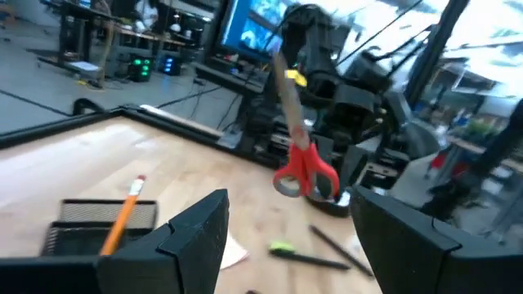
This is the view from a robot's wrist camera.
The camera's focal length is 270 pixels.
Which way, left or right, should the orange pencil @ <111, 242> be dragged across the image to reach the red-handled scissors @ <295, 180>?
1) right
2) left
=> 1)
Relative to the photo, should the orange pencil @ <111, 242> be pushed down or up so it arrives at the red-handled scissors @ <295, 180>?
1) up
2) down
=> 1)
After a forward step of 10 inches, would the gripper's fingertips sit short of the red-handled scissors @ <295, 180>?
1) No
2) Yes
=> 1)
